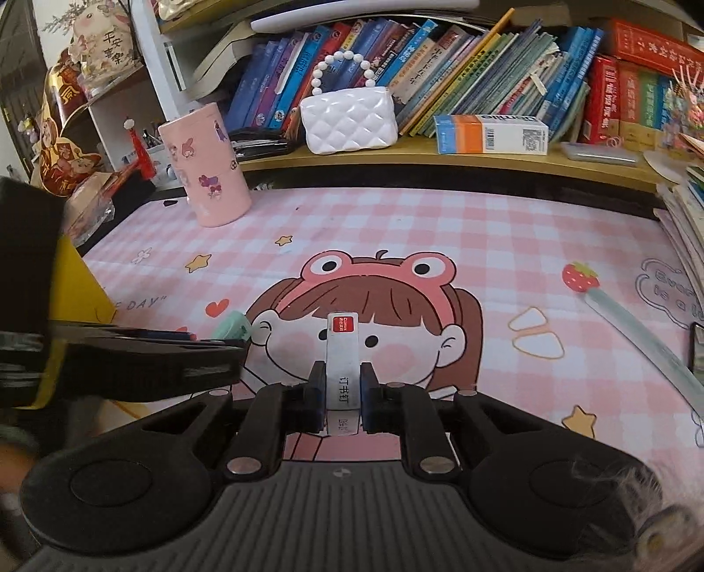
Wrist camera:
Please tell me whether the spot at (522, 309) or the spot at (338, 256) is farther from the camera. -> The spot at (338, 256)
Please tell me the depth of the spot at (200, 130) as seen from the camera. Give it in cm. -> 35.8 centimetres
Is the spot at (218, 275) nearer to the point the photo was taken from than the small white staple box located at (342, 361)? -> Nope
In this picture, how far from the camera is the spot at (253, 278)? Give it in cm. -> 33.1 centimetres
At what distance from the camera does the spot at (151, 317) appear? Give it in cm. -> 32.2 centimetres
